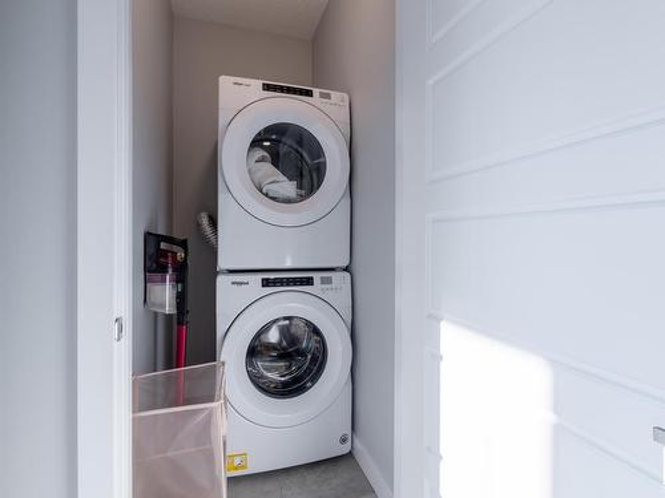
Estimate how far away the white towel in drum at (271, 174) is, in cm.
178.4
